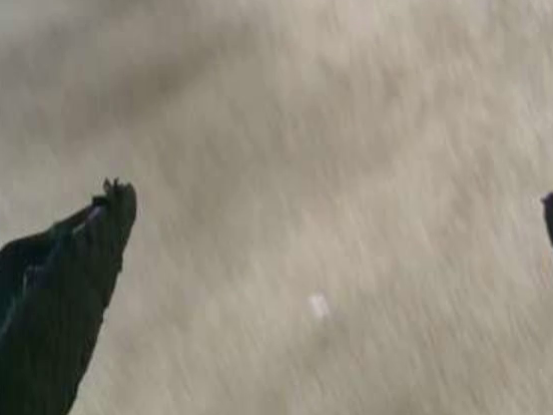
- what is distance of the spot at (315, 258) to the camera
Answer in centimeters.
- The spot at (315, 258) sits 32.1 cm from the camera.
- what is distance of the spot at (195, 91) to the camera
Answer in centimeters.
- The spot at (195, 91) sits 41.1 cm from the camera.
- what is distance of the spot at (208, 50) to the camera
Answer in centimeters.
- The spot at (208, 50) sits 44.1 cm from the camera.
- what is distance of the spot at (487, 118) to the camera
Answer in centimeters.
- The spot at (487, 118) sits 39.1 cm from the camera.
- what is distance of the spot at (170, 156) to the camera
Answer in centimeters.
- The spot at (170, 156) sits 37.2 cm from the camera.
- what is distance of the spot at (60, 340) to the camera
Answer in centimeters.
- The spot at (60, 340) sits 9.1 cm from the camera.
